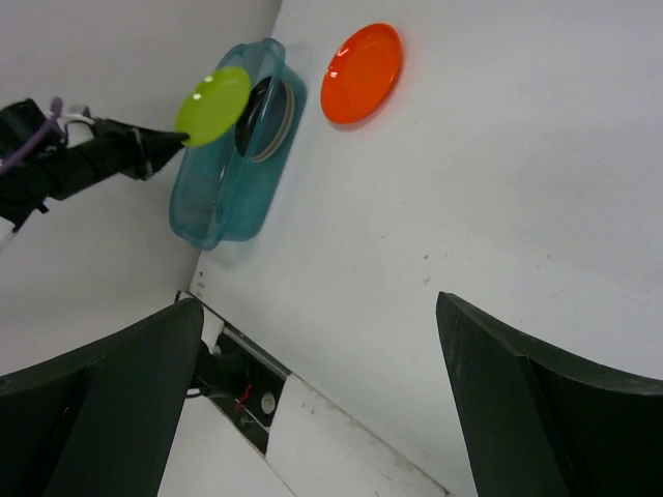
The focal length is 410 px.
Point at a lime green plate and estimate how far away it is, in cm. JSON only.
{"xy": [212, 108], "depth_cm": 64.9}
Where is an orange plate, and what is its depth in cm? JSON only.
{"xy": [365, 67], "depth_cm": 58.7}
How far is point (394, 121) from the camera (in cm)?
53.2
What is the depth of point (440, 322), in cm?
14.4
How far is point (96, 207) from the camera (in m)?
0.734
